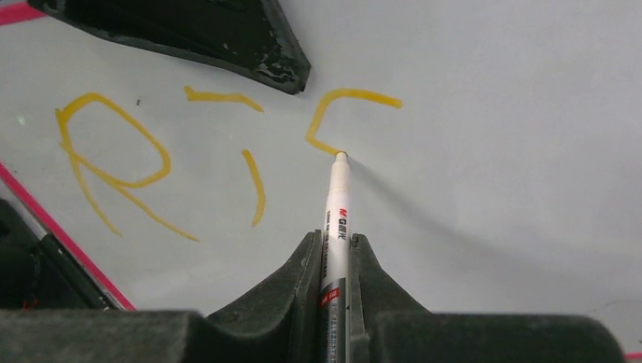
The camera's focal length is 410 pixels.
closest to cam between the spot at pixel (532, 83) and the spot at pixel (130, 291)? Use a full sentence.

Comparing the spot at pixel (532, 83) and the spot at pixel (130, 291), the smaller distance from the camera belongs to the spot at pixel (532, 83).

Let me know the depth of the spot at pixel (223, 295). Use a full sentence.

From the lens, the spot at pixel (223, 295) is about 0.255 m away.

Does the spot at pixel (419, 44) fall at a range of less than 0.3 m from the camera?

yes

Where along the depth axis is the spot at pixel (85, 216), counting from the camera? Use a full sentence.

The camera depth at the spot at pixel (85, 216) is 0.221 m.

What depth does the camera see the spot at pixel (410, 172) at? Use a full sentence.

The spot at pixel (410, 172) appears at a camera distance of 0.186 m.

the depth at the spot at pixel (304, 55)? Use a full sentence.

As far as I can tell, the spot at pixel (304, 55) is 0.156 m from the camera.

